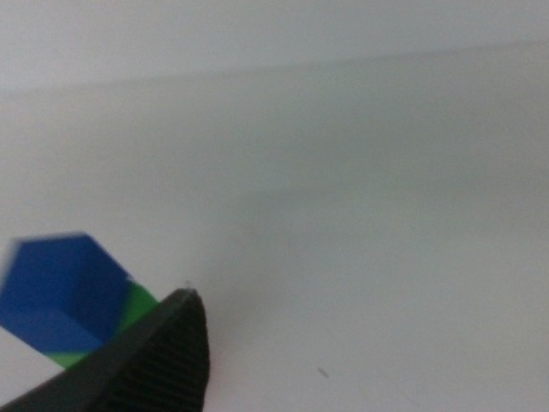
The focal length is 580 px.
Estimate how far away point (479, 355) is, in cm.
40.9
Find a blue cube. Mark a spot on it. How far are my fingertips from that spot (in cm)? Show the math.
Where the fingertips would meet: at (385, 334), depth ≈ 11.9 cm
Blue cube: at (58, 304), depth ≈ 31.9 cm
Ahead = object depth − fingertip depth = 31.9 − 11.9 = 20.0 cm
Right of the fingertips ≈ -16.6 cm
Down from the fingertips ≈ 3.7 cm
Total distance = √(ahead² + right² + down²) = √(20.0² + (-16.6)² + 3.7²) = 26.3 cm
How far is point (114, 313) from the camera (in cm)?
35.8
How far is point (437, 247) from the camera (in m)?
0.480
